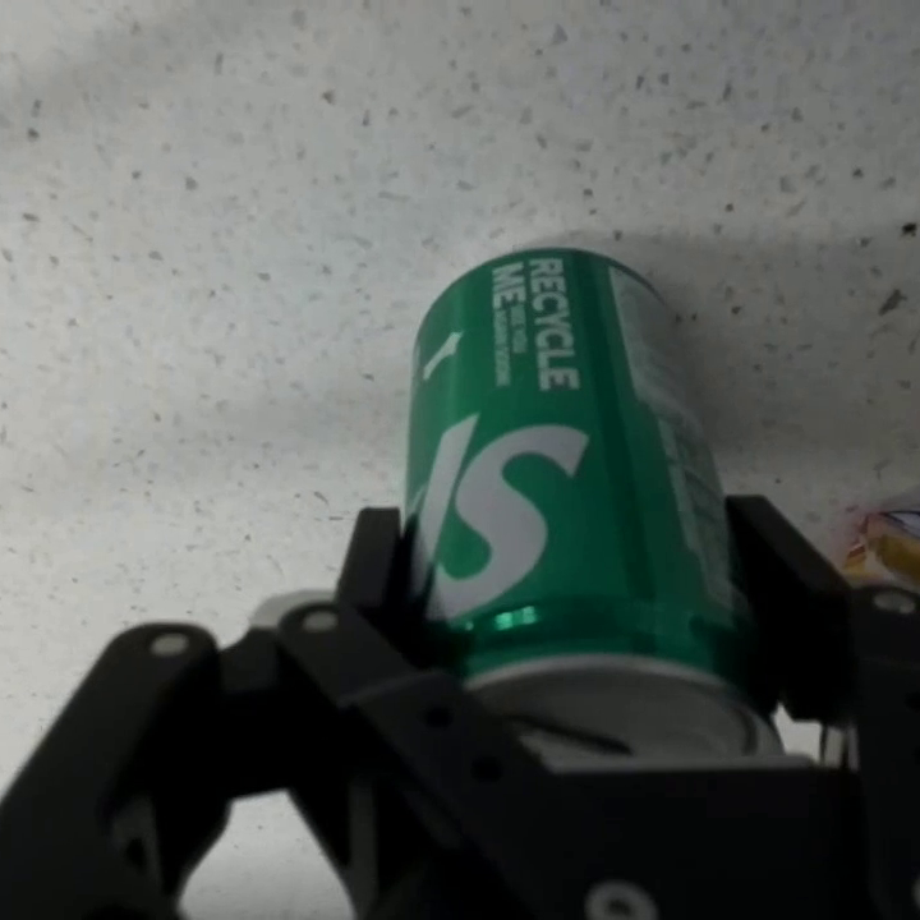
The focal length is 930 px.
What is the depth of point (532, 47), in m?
0.169
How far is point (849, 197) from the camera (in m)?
0.180
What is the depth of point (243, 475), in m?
0.255
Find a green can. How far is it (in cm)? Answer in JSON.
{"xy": [569, 566], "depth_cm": 12.9}
